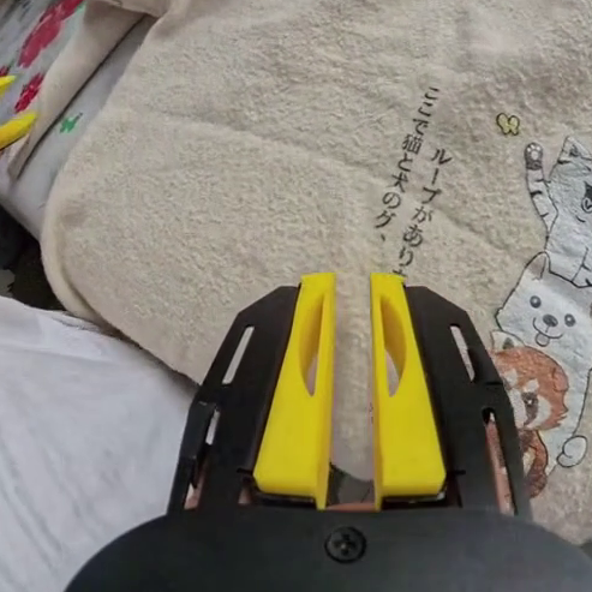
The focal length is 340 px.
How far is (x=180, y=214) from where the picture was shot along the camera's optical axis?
24.4 centimetres

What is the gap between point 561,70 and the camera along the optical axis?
6.07 inches

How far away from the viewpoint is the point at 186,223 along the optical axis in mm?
240

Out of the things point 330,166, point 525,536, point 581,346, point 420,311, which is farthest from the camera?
point 330,166

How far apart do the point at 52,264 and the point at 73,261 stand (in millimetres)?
32

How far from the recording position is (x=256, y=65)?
0.234 meters

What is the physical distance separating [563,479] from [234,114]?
0.341 m

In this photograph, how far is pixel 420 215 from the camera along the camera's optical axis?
18.9cm

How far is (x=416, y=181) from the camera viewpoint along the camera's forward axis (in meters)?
0.191

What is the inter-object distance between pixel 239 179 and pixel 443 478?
0.722 ft

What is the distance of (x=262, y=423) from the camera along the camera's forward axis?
7.2cm

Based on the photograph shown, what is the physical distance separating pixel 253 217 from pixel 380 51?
156 mm

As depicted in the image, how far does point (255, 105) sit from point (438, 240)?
0.169 m

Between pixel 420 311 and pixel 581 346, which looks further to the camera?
pixel 581 346

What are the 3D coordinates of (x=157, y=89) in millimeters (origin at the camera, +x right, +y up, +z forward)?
(-134, 190, 268)

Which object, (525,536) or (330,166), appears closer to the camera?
(525,536)

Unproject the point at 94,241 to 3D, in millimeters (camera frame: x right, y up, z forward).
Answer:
(-184, 47, 276)

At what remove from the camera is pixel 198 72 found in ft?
0.837

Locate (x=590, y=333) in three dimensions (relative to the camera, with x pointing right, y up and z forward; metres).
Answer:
(0.172, -0.024, 0.149)

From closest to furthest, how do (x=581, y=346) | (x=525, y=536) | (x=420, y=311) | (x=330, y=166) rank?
(x=525, y=536), (x=420, y=311), (x=581, y=346), (x=330, y=166)

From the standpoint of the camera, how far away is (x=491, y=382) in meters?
0.071

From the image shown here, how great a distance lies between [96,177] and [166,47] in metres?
0.148

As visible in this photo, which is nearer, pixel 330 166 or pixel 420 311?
pixel 420 311
